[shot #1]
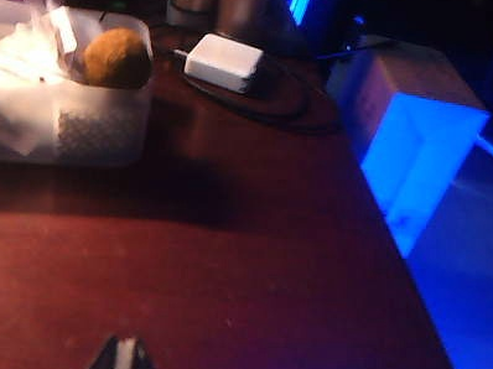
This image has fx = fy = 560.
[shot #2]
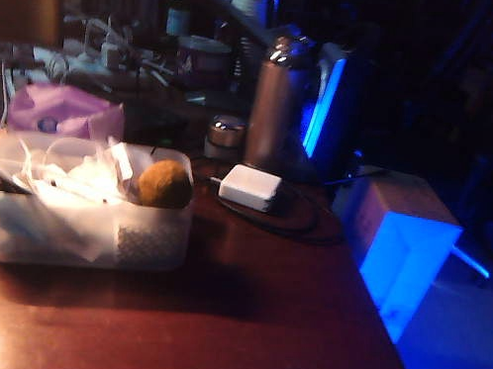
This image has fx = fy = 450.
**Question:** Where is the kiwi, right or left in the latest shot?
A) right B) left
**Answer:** B

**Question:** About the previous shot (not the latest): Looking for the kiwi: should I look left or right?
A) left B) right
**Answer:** A

